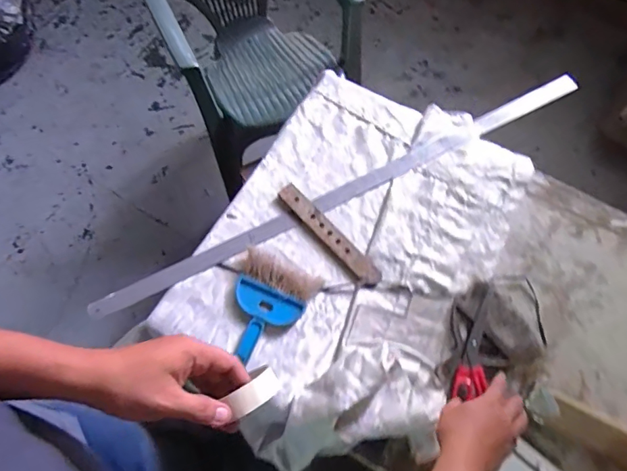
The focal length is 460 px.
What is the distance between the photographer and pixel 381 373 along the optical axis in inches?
26.39

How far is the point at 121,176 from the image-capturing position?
1777mm

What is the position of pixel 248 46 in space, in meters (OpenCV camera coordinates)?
(-0.207, -0.607, 1.471)

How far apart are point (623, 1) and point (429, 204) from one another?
6.193 feet

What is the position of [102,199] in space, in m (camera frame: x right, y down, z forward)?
(-0.811, -0.136, 1.756)

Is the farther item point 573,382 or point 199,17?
point 199,17

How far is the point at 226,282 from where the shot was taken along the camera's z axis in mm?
783

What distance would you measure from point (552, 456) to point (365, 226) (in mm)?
465

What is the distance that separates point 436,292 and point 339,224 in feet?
0.684

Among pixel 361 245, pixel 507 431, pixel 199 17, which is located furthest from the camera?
pixel 199 17

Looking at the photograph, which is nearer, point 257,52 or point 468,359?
point 468,359

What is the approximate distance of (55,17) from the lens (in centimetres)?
211.8

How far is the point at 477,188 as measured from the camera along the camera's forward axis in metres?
0.868

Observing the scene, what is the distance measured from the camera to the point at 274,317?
29.82 inches

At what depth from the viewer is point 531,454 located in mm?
694

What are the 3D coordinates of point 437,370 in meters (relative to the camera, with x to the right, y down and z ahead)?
(0.198, 0.216, 0.732)

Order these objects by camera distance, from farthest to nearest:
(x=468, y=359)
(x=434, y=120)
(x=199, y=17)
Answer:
(x=199, y=17), (x=434, y=120), (x=468, y=359)

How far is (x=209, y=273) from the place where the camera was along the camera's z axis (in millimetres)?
795

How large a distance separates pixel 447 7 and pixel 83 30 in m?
1.677

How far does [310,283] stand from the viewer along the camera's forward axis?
2.527ft

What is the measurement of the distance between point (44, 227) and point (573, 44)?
8.011ft

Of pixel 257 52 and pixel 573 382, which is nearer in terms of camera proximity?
pixel 573 382

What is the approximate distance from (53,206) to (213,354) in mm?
1577
